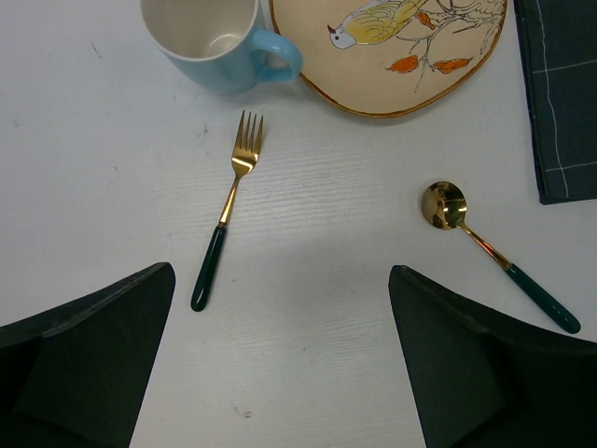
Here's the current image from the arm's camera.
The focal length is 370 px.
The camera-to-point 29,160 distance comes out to 35.3 cm.
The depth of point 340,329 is 34.0 cm.
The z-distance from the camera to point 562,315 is 32.1 cm.
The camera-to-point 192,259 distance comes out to 34.6 cm.
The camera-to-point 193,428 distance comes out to 35.0 cm.
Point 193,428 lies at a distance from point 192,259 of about 16.5 cm.
